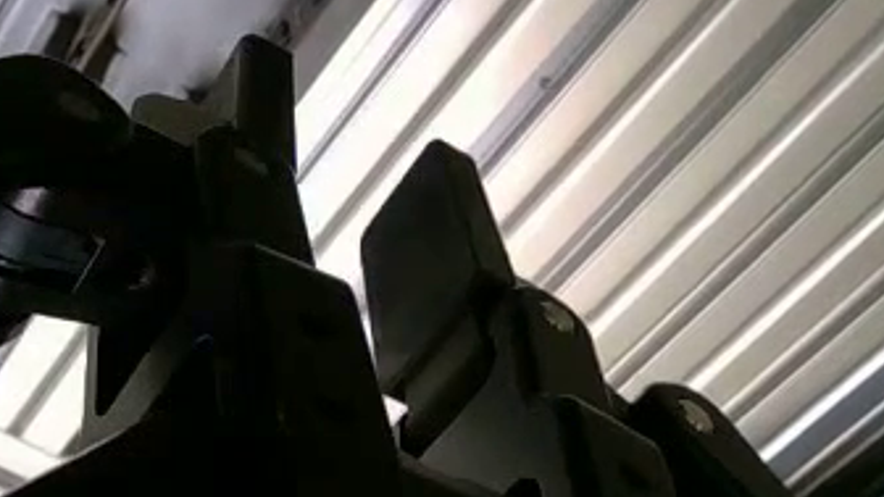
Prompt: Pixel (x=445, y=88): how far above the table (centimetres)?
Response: 0.0 cm.

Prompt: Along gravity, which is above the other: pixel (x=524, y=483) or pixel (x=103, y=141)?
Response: Pixel (x=524, y=483).

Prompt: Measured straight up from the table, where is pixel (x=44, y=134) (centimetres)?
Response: 14.2 cm.

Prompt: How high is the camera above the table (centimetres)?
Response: 23.5 cm.

